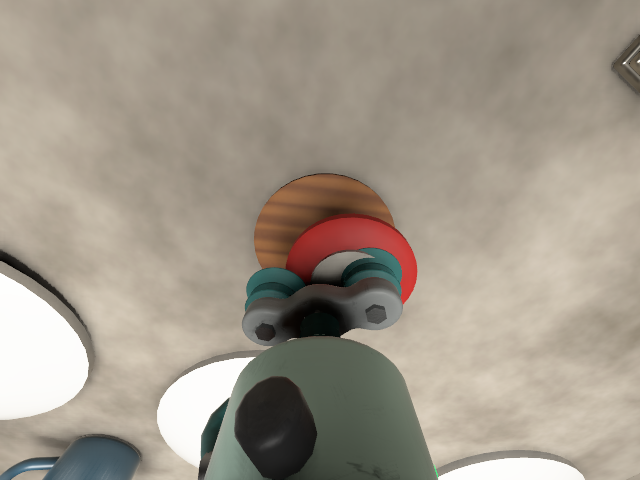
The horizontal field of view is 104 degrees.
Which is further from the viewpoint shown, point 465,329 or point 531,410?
point 531,410

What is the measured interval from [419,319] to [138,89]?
0.26m

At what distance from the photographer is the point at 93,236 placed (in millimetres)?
184

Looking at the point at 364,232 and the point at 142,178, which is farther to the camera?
the point at 142,178

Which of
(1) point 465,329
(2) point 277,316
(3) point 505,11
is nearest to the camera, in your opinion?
(2) point 277,316

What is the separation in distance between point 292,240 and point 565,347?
0.906 ft

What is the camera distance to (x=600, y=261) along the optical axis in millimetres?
195

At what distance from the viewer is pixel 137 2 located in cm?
12.8

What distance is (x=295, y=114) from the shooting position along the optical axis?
0.494 ft

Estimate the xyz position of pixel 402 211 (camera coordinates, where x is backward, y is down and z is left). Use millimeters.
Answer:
(-177, -20, -58)

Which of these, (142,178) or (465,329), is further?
(465,329)

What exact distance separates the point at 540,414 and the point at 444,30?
1.263 feet

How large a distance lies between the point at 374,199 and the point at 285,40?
0.10 meters

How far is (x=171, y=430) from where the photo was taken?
0.27 metres

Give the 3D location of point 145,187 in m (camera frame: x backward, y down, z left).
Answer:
(-0.169, -0.035, 0.118)

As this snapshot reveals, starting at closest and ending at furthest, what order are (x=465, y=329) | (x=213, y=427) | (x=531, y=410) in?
(x=213, y=427)
(x=465, y=329)
(x=531, y=410)

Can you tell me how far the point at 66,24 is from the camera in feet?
0.43

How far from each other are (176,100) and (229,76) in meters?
0.04

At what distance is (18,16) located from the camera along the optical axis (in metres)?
0.13

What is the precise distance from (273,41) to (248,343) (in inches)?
8.98

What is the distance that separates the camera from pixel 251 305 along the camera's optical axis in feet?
0.36

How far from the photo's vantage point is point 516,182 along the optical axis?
0.553 ft

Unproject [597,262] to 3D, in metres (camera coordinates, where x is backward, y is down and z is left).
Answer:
(-0.196, 0.018, -0.218)
